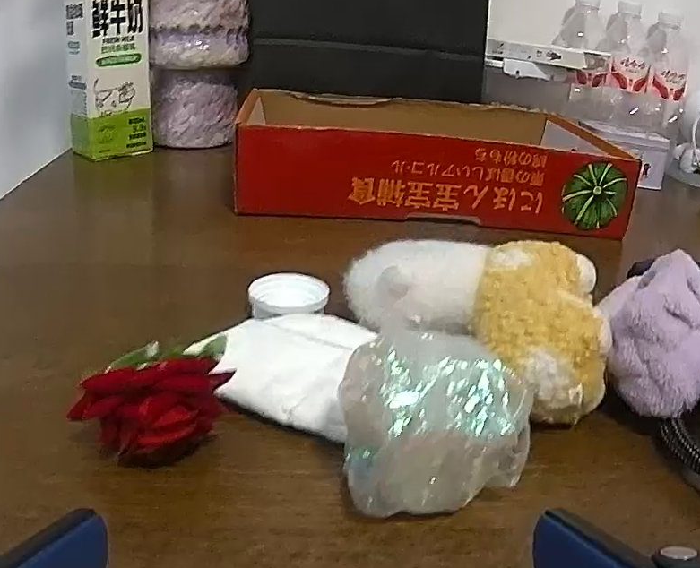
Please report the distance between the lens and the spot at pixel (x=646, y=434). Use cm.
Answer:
That's 27.4 centimeters.
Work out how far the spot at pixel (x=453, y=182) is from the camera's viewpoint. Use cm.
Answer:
Close to 51.2 centimeters.
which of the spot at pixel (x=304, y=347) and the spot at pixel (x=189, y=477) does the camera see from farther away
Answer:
I think the spot at pixel (x=304, y=347).
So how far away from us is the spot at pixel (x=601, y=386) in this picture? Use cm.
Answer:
27.0 centimeters.
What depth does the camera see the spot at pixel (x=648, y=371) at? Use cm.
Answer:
It's about 26.7 centimeters away.
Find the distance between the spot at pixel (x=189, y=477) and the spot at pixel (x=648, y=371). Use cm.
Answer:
Close to 19.4 centimeters.
